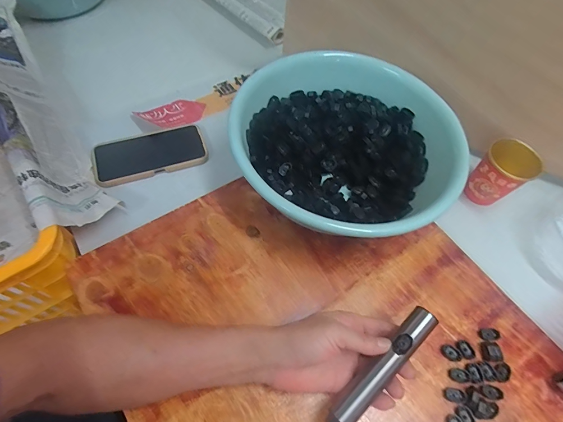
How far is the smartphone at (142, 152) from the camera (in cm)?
51.9
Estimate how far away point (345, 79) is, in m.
0.415
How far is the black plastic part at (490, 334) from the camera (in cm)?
40.2
